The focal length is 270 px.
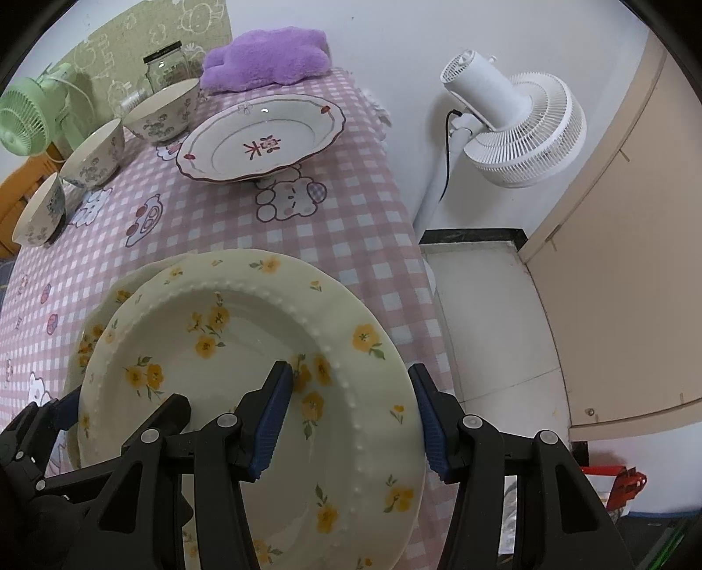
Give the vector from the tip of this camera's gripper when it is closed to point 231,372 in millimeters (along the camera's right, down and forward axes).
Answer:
(-64, 2, 3)

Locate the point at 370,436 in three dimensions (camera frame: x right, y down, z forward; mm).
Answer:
(8, 50, 91)

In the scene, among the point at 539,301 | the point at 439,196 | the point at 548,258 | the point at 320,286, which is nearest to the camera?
the point at 320,286

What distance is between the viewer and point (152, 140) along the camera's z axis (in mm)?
249

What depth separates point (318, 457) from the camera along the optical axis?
105 mm

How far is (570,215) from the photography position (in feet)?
2.373

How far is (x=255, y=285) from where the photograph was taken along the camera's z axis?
0.126 metres

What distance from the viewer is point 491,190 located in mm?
799

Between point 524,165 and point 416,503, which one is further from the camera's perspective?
point 524,165

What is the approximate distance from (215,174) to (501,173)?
44.6cm

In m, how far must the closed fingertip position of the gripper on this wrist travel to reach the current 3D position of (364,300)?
0.064

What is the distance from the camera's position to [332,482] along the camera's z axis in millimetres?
95

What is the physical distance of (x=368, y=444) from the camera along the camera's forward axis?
8.9 cm

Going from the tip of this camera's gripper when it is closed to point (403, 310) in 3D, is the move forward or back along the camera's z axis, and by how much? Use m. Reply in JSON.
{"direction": "forward", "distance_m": 0.049}

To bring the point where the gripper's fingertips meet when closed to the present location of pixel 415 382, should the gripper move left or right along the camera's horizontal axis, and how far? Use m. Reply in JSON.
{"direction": "right", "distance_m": 0.025}

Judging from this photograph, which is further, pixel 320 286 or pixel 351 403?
pixel 320 286

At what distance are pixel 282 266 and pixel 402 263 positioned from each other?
0.315 feet

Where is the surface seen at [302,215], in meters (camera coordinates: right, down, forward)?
(-0.037, -0.070, 0.211)

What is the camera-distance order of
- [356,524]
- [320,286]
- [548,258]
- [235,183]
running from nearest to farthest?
[356,524]
[320,286]
[235,183]
[548,258]

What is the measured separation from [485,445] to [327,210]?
0.198 meters

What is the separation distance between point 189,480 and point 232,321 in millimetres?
95

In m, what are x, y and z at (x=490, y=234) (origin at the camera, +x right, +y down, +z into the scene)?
(0.627, -0.293, 1.053)

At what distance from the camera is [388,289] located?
0.184m

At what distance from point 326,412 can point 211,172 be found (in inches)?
9.09

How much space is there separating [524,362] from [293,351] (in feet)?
3.548

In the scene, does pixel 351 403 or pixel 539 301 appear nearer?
pixel 351 403

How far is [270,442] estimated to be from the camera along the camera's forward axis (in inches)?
3.22
